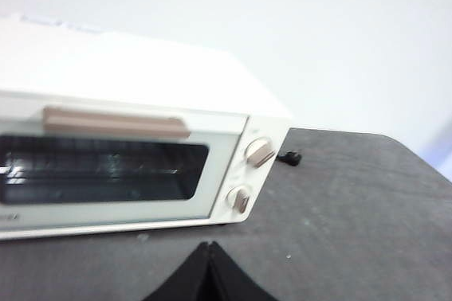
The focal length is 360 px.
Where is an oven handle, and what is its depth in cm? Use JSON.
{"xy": [60, 120], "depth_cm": 31.1}
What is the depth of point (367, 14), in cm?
81.7
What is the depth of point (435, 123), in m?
1.163
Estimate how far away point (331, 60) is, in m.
0.865
